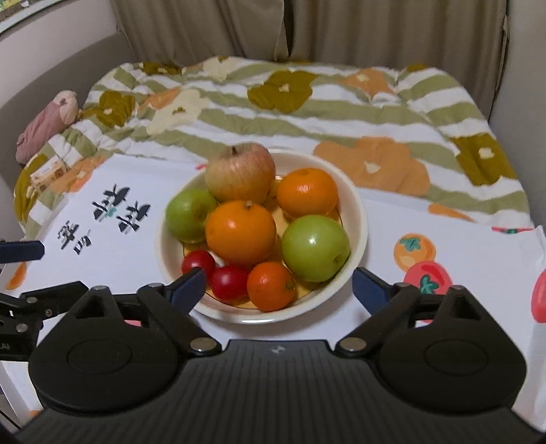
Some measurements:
the spot at pixel (245,35) vs the spot at pixel (460,169) farther ... the spot at pixel (245,35)
more remote of the spot at pixel (317,244) and the spot at pixel (200,226) ... the spot at pixel (200,226)
the spot at pixel (458,297) depth estimate ... 72 millimetres
the spot at pixel (268,51) observed depth ... 1026 millimetres
lens-to-spot at pixel (113,143) distance ... 814 millimetres
